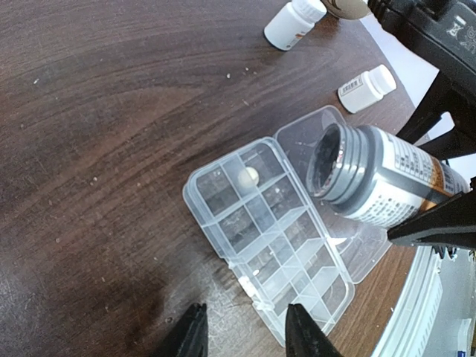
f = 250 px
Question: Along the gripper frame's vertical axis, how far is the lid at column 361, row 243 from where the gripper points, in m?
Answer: 0.042 meters down

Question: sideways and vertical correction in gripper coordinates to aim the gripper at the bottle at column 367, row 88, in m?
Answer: 0.120 meters right, 0.086 meters up

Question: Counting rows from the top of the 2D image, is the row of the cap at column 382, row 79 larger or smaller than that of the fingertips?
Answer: smaller

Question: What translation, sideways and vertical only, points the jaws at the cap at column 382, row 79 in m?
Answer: 0.133 meters right, 0.097 meters up

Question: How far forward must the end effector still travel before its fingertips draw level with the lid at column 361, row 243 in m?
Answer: approximately 0.100 meters

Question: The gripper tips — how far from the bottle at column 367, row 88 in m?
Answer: approximately 0.230 meters

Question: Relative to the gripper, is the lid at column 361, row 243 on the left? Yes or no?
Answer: no

